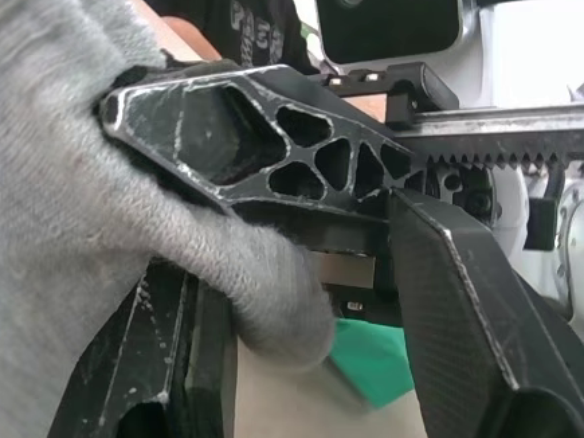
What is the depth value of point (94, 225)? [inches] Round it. 3
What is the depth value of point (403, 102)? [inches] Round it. 5
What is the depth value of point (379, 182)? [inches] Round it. 4
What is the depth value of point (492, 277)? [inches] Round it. 3
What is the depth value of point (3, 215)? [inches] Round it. 3
